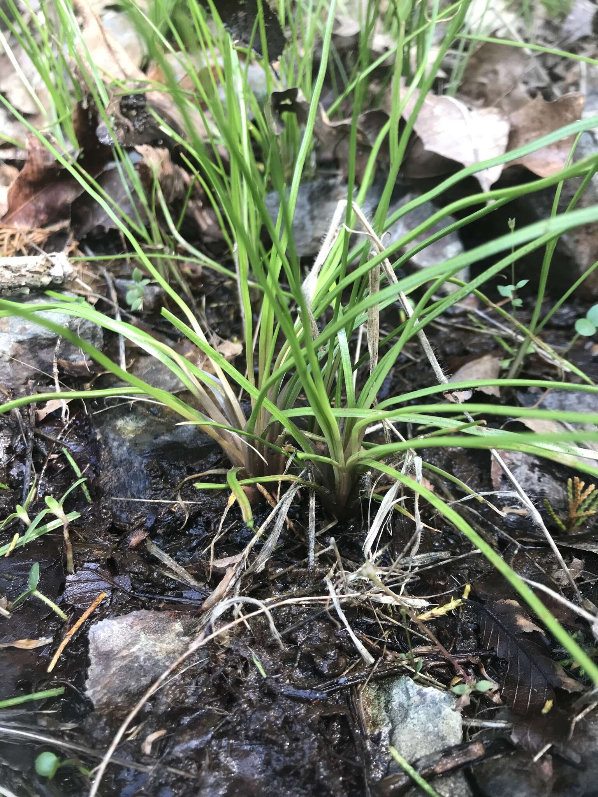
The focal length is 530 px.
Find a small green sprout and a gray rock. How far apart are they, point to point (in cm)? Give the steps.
Small green sprout: at (36, 593), depth ≈ 18.0 cm
Gray rock: at (145, 456), depth ≈ 22.7 cm
Difference across the image ≈ 4.7 cm
Depth difference = 22.7 - 18.0 = 4.7 cm
Straight-line distance = sqrt(difference across the image^2 + depth difference^2) = sqrt(4.7^2 + 4.7^2) = 6.6 cm
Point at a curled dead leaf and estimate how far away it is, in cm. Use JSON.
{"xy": [460, 132], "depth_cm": 29.4}
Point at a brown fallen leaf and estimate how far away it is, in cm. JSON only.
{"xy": [521, 657], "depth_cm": 16.7}
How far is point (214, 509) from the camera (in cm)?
21.0
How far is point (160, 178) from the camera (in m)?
0.30
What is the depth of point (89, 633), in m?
0.17
